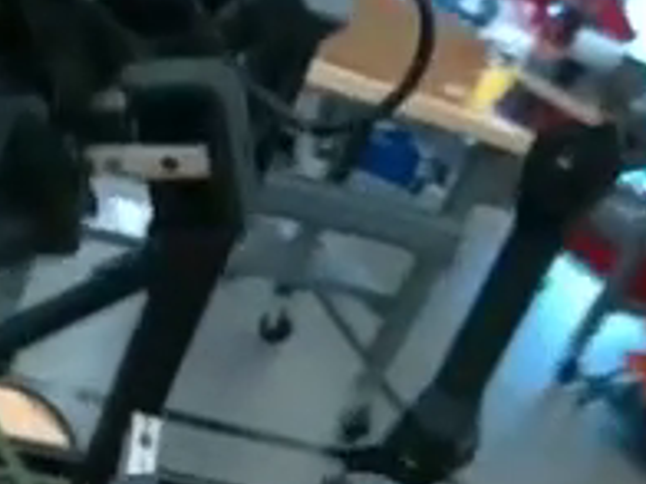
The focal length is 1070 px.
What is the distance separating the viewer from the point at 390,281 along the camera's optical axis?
3.419 m

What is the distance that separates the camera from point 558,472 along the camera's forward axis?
3853mm

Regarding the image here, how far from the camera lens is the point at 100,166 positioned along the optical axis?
0.370 metres

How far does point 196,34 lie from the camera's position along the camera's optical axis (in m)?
0.406

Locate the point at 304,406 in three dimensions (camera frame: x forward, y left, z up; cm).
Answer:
(347.0, 6.7, -53.7)

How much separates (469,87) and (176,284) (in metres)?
2.370

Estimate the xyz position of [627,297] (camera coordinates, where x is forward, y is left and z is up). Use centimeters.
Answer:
(477.5, -126.3, -25.2)

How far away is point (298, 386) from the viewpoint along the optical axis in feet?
11.744

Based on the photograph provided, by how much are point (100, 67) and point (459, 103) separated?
2683 mm

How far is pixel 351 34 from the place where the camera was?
2.727 meters

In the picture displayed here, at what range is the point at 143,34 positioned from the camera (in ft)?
1.324

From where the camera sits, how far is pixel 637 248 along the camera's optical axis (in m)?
4.736

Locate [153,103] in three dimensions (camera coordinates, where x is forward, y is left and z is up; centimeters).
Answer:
(35.2, 5.6, 4.5)

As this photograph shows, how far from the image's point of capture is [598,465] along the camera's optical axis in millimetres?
4099
